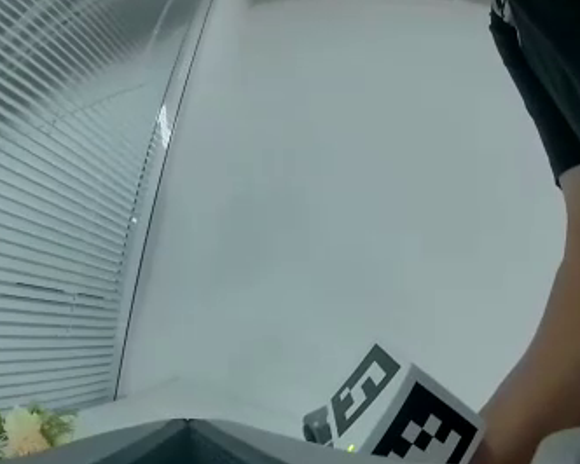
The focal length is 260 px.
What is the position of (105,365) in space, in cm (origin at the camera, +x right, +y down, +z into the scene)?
(-43.9, 32.4, 47.8)

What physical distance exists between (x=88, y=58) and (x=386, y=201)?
0.829m

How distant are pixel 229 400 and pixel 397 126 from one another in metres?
0.976

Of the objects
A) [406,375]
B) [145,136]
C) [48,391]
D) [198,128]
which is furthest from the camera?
[198,128]

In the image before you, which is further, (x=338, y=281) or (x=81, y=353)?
(x=338, y=281)

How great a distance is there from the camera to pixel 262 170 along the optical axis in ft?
2.462

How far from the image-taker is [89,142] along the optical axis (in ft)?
1.495

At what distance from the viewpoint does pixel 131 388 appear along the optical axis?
20.43 inches

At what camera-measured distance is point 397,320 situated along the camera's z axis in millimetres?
699

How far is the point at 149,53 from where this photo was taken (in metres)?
0.648

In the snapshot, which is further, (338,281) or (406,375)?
(338,281)

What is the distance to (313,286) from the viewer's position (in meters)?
0.680

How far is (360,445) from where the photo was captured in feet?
0.355

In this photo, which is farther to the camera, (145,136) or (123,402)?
(145,136)

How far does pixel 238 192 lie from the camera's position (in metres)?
0.719

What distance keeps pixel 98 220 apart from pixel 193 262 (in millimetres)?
260

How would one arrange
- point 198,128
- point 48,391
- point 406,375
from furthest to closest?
point 198,128
point 48,391
point 406,375

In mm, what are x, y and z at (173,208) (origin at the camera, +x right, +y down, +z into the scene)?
(-308, -74, 675)

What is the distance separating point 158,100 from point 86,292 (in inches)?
23.89

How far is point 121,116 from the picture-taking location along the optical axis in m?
0.549

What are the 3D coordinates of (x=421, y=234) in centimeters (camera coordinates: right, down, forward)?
(38.1, -0.2, 78.7)

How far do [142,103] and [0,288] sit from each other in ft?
1.938

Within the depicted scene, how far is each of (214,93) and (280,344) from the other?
0.782 m
